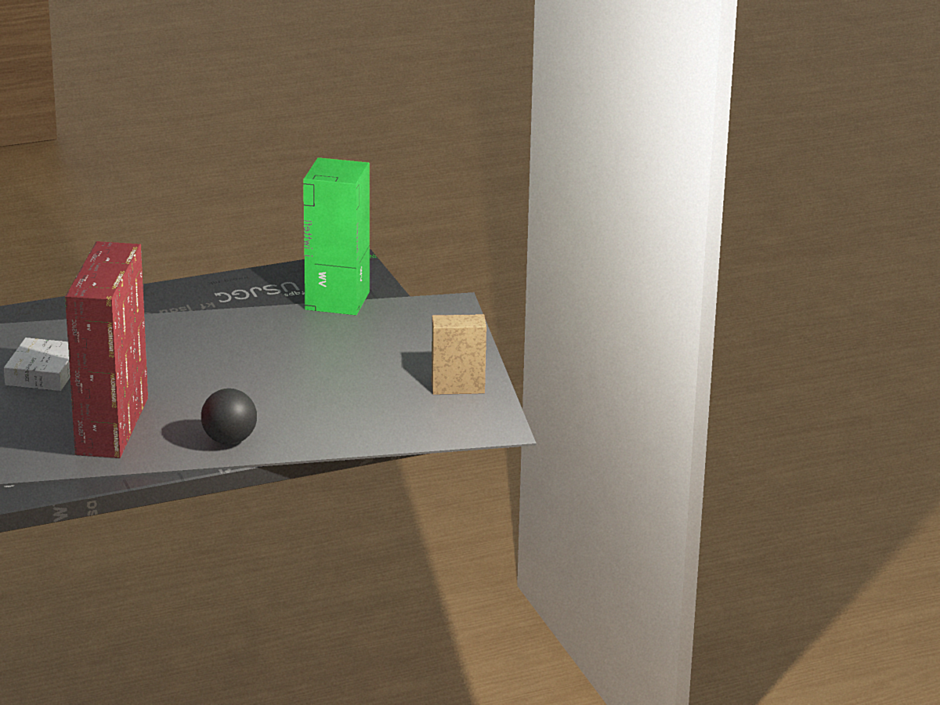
The distance from the ball at (229, 416) to point (130, 395) is 0.13 m.
From the lens, point (16, 293) is about 4.79 m away.
Along the camera's viewing axis, the box at (458, 354) is 3.16 m out.
From where the picture was taken, the ball at (229, 416) is about 3.02 m away.
Point (345, 307) sits 3.37 m from the camera.
The photo places point (128, 324) at a depth of 3.03 m.
From where the picture was taken, point (130, 395) is about 3.06 m away.
The depth of point (226, 388) is 3.05 m.
